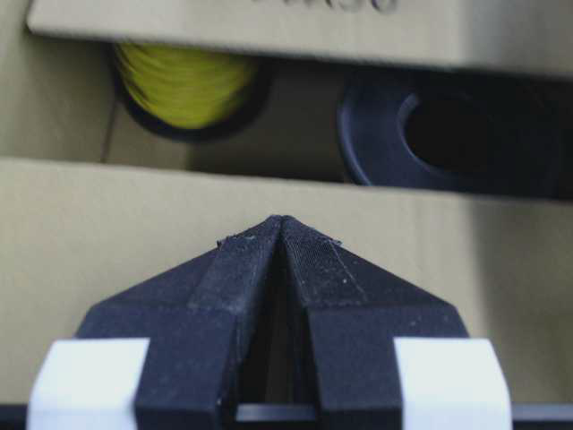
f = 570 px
Query: How long is the tape roll at (x=446, y=132) in reality?
Result: 73 mm
